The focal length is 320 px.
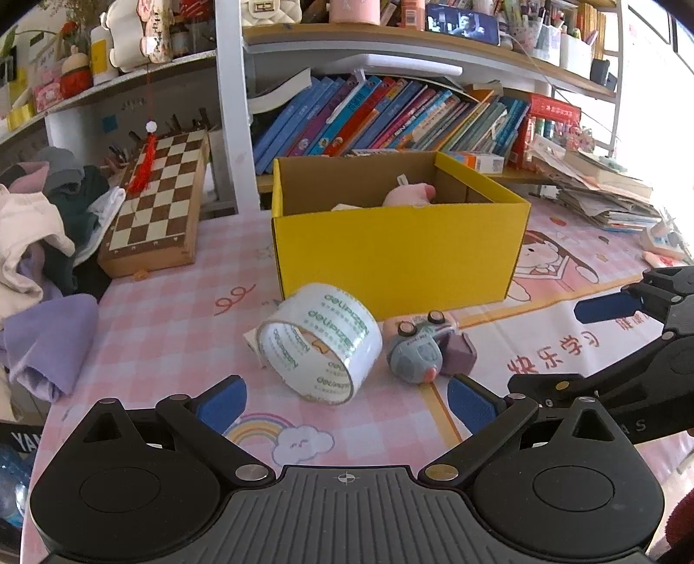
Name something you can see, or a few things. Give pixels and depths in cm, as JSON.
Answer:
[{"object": "pink plush toy", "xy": [407, 193], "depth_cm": 39.2}, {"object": "yellow cardboard box", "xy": [397, 251], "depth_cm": 26.4}, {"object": "chessboard", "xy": [156, 204], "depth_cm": 39.4}]

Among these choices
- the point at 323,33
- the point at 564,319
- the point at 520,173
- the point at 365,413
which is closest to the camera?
the point at 365,413

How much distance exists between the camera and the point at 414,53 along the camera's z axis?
52.0 cm

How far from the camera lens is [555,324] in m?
0.30

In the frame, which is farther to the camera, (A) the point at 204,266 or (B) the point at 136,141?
(B) the point at 136,141

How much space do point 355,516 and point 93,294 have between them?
17.57 inches

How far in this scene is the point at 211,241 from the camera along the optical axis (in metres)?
0.45

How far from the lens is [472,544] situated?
0.04 m

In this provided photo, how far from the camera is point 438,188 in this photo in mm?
438

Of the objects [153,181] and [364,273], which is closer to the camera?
[364,273]

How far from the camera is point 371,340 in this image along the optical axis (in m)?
0.21

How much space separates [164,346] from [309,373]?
15.4 centimetres

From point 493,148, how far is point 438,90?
199 millimetres

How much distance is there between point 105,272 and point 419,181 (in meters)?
0.47

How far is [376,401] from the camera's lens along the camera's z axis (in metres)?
0.24

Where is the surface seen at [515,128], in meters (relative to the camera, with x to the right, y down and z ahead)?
(0.397, -0.405, 0.615)

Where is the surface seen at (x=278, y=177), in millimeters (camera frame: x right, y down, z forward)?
(-75, -130, 323)

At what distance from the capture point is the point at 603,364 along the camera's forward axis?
250 mm
